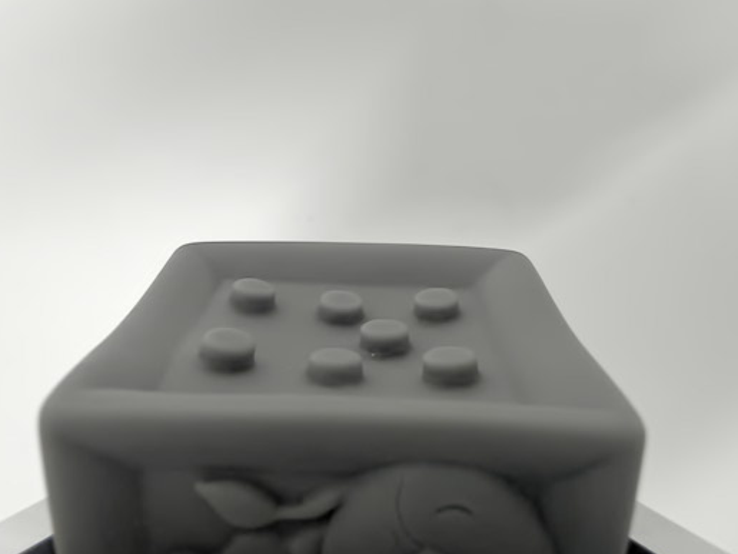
**Question:** For this image, determine the depth of the point at (x=298, y=89). No need to be exact.
**Answer:** about 19 centimeters

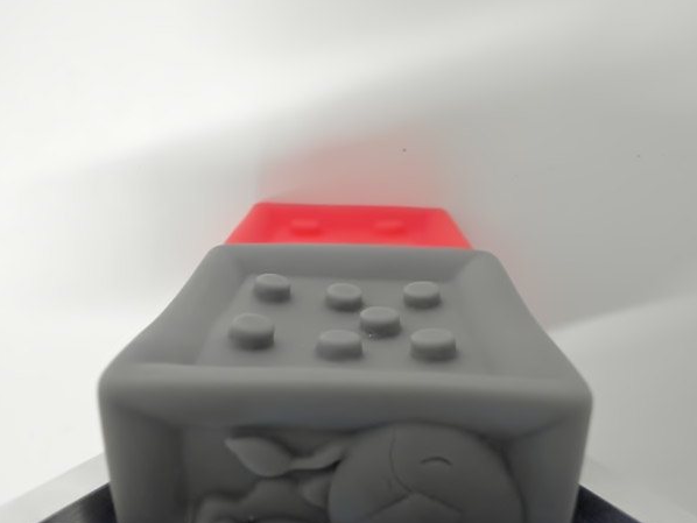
**Question:** For this image, determine the depth of the point at (x=7, y=103). No need to be exact.
**Answer:** about 16 centimeters

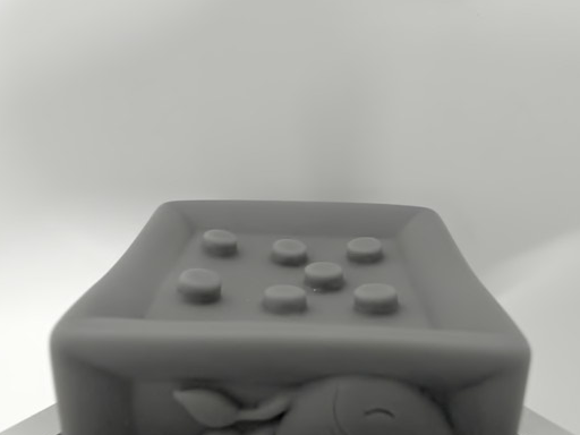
**Question:** For this image, determine the depth of the point at (x=391, y=355). No need to be exact.
**Answer:** about 7 centimeters

